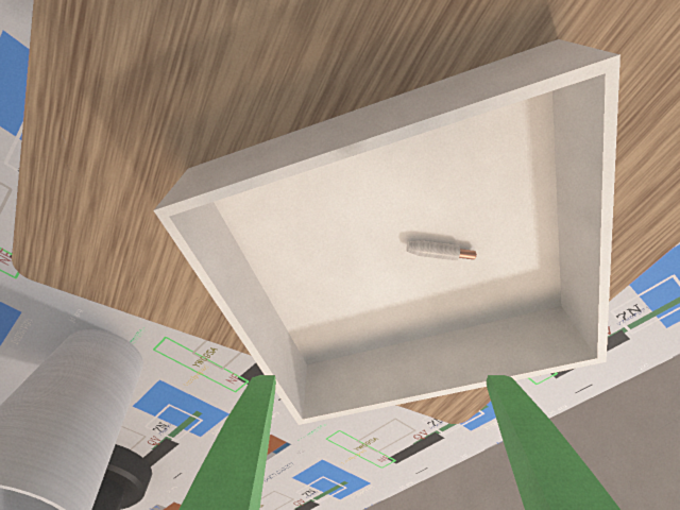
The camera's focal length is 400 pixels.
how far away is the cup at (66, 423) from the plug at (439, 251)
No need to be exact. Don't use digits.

Nine inches

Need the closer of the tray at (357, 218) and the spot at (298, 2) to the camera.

The spot at (298, 2)

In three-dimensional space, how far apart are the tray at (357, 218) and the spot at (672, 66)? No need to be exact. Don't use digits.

Six inches

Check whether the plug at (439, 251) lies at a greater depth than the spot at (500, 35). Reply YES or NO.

YES

